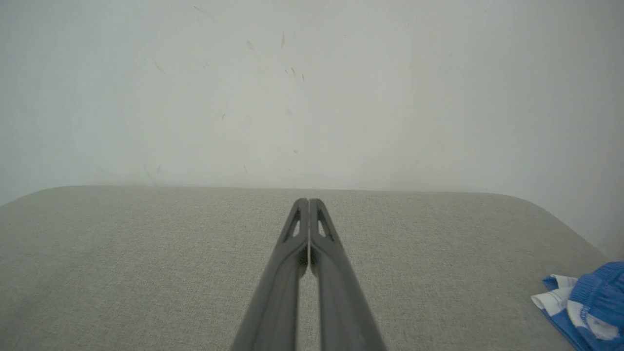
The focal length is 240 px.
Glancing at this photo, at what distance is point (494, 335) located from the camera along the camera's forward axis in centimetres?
20.0

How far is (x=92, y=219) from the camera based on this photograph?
373mm

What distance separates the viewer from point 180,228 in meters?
0.342

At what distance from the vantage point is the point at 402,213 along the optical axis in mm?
374

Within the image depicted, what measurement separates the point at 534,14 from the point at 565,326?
466 mm

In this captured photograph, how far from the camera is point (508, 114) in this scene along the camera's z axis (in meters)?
0.457

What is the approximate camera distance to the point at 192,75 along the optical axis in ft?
1.607

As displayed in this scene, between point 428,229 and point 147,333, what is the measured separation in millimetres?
342

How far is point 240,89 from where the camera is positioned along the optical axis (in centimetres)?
49.3

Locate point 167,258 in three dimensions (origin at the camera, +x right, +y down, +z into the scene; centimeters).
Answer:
(-17.1, 10.0, 28.8)

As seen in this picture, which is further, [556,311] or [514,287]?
[514,287]

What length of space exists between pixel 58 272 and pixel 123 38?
0.447 m

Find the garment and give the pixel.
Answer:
(590,300)

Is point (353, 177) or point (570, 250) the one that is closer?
point (570, 250)

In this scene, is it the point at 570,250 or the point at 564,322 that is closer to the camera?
the point at 564,322

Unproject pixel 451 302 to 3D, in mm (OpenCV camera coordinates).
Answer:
(138, 124, 229)

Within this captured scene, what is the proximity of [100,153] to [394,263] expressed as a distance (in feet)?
2.417

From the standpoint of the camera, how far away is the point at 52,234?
34.1 cm
